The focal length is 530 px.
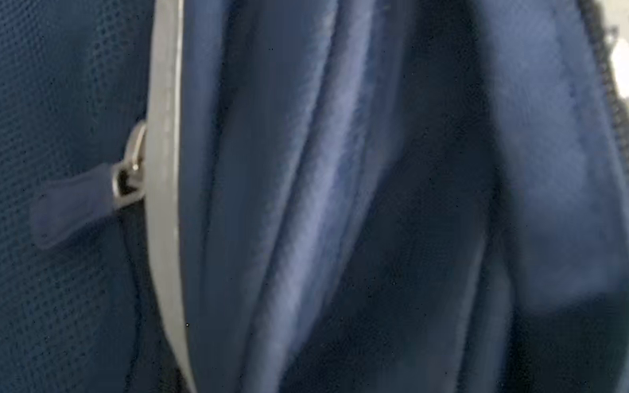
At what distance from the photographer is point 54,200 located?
0.349 ft

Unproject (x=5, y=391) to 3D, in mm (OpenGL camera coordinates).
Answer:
(-65, -38, -107)

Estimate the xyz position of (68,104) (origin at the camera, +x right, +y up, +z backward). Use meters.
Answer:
(-0.057, 0.020, -0.114)

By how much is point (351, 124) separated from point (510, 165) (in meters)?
0.023

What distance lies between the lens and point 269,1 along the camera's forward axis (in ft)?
0.279

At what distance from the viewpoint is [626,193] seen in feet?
0.260

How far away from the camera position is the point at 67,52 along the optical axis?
11.4 centimetres

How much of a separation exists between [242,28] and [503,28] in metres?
0.041

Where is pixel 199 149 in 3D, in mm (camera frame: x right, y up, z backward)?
(-20, 8, -87)

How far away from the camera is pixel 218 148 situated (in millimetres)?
89

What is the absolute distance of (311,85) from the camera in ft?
0.249

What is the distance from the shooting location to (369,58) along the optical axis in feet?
0.257

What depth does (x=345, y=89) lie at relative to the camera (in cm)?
7.6

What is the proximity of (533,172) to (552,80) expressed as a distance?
12mm

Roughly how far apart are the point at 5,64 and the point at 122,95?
0.106ft

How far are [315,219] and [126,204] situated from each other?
0.046m

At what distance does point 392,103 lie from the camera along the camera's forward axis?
8.8cm
